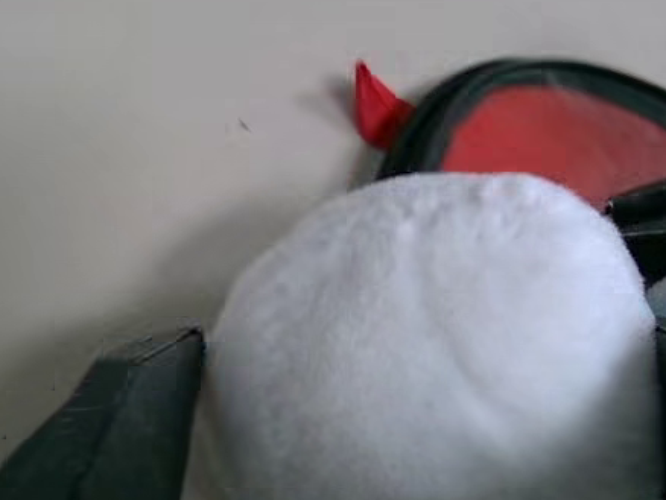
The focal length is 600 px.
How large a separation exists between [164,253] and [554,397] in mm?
94

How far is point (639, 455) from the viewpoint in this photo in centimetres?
8.0

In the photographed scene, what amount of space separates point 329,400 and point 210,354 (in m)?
0.03

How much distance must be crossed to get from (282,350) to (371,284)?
0.052 feet

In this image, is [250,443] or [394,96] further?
[394,96]

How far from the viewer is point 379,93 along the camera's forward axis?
7.20 inches

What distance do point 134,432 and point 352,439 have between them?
2.7 centimetres

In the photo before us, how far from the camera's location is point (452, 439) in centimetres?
7.6

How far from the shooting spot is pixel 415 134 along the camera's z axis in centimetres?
17.6

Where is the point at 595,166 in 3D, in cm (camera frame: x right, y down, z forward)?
(8.8, -2.8, 20.0)

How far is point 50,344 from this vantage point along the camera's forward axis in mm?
121

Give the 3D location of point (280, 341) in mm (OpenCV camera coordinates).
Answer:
(-7, 13, 86)

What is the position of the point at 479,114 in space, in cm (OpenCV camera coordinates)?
(4.7, -4.3, 19.0)

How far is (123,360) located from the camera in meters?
0.08

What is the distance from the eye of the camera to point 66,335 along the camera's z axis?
123 mm

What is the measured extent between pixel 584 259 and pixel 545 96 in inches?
5.59

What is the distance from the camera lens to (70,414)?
0.07 metres

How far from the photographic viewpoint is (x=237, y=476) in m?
0.09

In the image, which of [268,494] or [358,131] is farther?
[358,131]

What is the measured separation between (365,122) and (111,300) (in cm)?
9.0

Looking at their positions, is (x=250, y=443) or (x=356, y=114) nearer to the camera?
(x=250, y=443)
